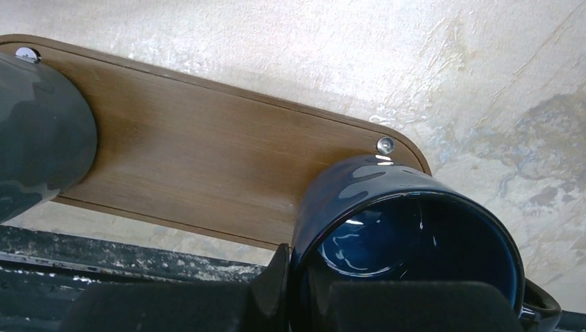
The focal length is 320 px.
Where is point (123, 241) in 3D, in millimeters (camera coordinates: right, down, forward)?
(-132, 59, 252)

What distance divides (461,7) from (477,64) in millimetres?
39

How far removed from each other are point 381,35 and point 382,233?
0.430 ft

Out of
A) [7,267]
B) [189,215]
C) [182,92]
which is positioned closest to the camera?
[182,92]

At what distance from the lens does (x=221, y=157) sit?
8.26 inches

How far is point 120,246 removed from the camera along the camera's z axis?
253mm

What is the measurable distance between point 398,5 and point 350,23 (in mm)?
34

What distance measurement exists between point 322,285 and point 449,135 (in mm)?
187

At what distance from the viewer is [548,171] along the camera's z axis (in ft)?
0.778

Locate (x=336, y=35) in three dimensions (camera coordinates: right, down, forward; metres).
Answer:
(0.029, -0.088, 0.216)

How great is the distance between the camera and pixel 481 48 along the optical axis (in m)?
0.218

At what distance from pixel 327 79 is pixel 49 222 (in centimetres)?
23.4

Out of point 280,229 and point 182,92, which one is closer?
point 182,92

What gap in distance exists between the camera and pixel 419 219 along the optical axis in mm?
174

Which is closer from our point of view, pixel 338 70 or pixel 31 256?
pixel 338 70

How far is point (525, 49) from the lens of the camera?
0.217m

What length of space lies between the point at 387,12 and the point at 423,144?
0.095m

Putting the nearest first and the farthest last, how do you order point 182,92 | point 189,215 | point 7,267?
point 182,92, point 189,215, point 7,267

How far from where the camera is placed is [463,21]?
8.42 inches

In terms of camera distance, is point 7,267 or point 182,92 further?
point 7,267

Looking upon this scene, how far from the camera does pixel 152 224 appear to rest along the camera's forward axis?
0.817ft

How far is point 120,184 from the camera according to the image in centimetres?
21.4

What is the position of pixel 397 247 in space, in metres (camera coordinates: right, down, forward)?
(0.060, 0.047, 0.180)
